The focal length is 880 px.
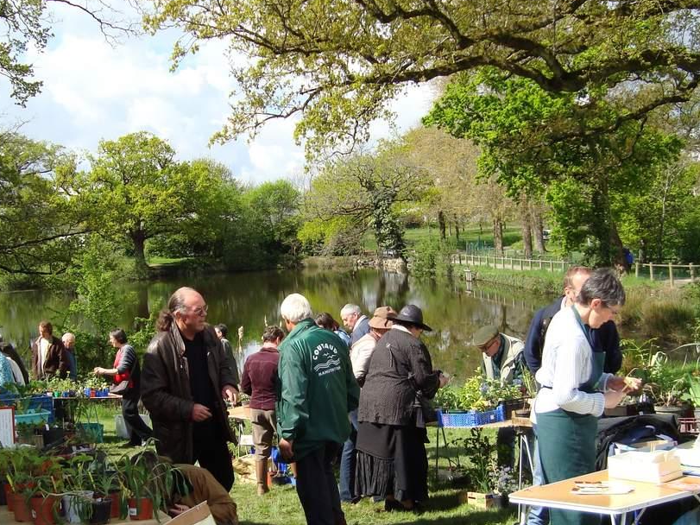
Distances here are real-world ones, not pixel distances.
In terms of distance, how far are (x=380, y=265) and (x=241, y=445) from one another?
44.0m

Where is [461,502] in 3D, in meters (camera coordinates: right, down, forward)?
(0.91, 1.97, 7.24)

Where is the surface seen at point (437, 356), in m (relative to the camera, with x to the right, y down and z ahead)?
(2.31, 2.50, 23.56)

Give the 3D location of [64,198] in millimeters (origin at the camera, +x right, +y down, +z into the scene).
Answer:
(-9343, -2104, 28319)

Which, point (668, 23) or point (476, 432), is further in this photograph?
point (668, 23)

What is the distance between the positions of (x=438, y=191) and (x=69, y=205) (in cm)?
2658

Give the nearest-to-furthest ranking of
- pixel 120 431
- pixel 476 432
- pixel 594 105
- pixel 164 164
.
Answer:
pixel 476 432, pixel 120 431, pixel 594 105, pixel 164 164

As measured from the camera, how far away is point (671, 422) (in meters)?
5.73

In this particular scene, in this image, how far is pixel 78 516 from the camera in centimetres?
375

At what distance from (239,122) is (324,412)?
9.29 meters

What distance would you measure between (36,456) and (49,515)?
379 mm

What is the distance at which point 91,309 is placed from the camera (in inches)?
946

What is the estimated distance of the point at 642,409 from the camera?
6279 mm

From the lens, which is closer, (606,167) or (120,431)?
(120,431)

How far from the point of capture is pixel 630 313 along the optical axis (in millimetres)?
25815

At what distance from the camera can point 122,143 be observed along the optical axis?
65.4m

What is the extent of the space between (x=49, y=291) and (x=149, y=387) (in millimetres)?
20459

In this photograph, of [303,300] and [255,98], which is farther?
[255,98]

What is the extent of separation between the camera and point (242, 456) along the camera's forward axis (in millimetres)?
9302

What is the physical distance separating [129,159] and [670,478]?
210 ft

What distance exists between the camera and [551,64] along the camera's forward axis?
13353 mm

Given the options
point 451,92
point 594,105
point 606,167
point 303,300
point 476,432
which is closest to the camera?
point 303,300

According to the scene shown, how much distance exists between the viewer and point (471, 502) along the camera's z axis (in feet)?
23.3
